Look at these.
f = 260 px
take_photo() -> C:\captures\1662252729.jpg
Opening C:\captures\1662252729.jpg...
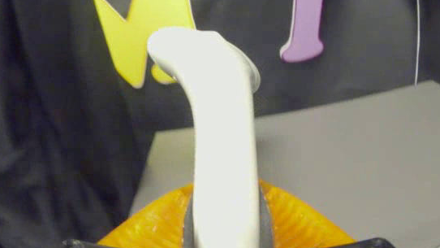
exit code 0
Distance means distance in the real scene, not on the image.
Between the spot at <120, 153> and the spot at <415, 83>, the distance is 0.855 m.
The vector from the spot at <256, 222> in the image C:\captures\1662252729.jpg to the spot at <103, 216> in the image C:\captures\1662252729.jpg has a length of 0.174 m.
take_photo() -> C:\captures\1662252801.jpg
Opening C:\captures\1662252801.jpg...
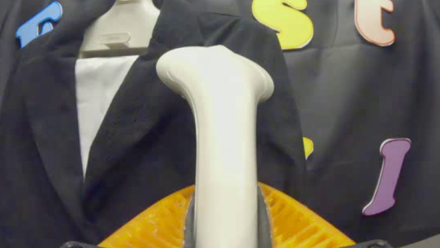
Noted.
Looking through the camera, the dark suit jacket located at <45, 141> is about 0.236 m away.
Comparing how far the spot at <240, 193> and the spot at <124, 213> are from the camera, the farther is the spot at <124, 213>.
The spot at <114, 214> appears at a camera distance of 0.233 m.
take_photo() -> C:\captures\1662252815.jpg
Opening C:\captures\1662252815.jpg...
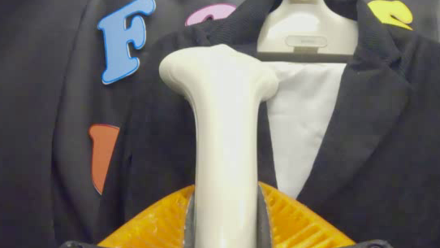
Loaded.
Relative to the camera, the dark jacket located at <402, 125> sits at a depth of 0.206 m.
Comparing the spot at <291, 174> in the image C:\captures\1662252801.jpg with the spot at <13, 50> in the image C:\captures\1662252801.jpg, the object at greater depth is the spot at <13, 50> in the image C:\captures\1662252801.jpg.
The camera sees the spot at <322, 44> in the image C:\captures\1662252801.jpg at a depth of 0.717 m.
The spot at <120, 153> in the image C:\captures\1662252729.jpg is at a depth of 0.248 m.
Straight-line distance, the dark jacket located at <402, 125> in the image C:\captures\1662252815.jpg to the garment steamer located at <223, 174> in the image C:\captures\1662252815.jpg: 0.192 m.
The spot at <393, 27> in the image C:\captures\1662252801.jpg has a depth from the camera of 0.678 m.
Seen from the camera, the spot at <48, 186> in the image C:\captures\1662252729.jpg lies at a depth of 0.169 m.
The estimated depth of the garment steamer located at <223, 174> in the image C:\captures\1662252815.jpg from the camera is 0.119 m.
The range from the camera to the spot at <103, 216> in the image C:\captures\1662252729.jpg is 0.218 m.
